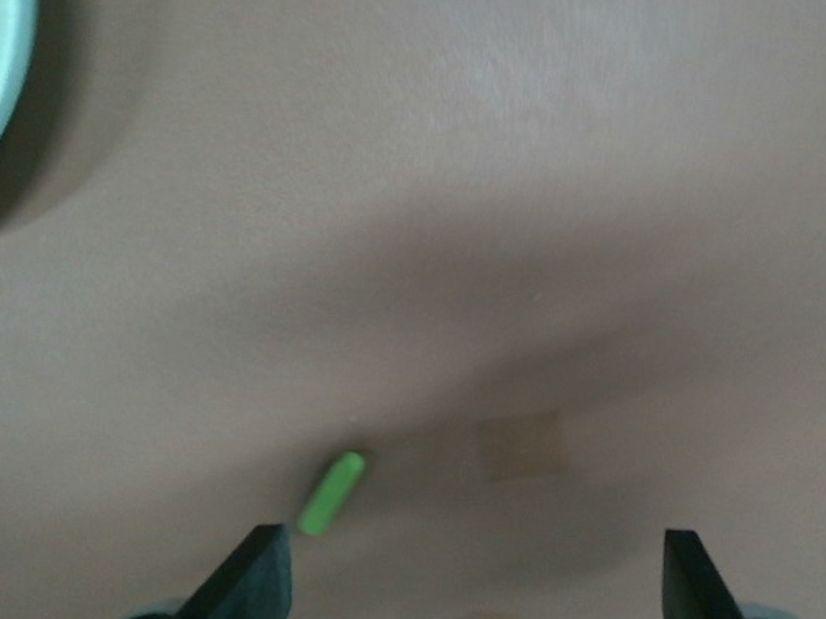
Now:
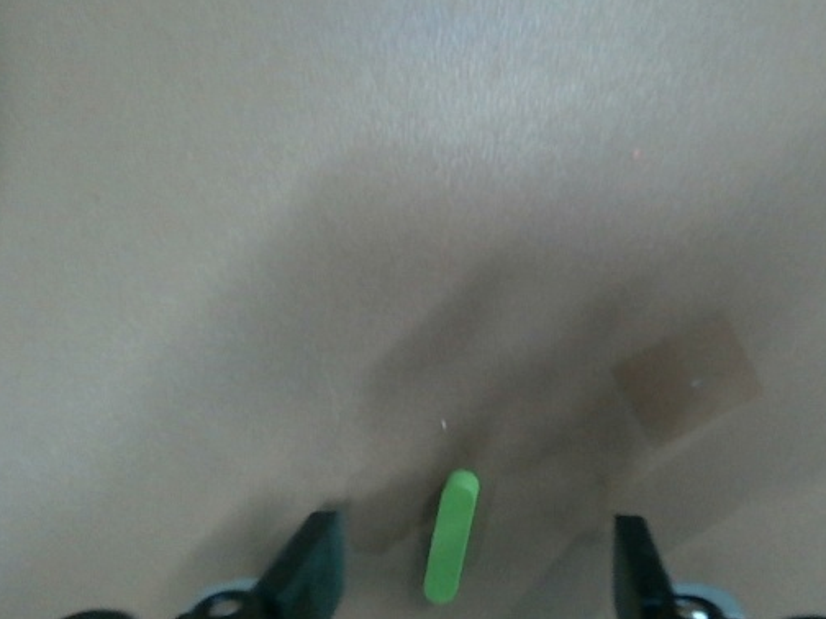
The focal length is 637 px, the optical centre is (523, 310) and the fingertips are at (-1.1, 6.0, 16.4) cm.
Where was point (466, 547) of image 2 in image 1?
[337, 503]
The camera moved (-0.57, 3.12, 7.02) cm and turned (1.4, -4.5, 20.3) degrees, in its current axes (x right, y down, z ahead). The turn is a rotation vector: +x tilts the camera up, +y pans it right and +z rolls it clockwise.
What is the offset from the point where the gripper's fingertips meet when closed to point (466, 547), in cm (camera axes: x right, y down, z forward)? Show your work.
Match in image 1: (337, 503)
Lens distortion: small, but the point shifts too little to triangulate reliably
Estimated depth: about 15.6 cm
Right of the camera = (x - centre x) * depth / focal length = (466 - 523) * 15.6 / 637 = -1.4 cm
Down from the camera = (y - centre y) * depth / focal length = (547 - 310) * 15.6 / 637 = 5.8 cm
From the fingertips = (right, down, depth) - fingertips = (-1.4, 5.8, 15.6) - (-1.1, 6.0, 16.4) = (-0.3, -0.2, -0.8) cm
Between the fingers? yes
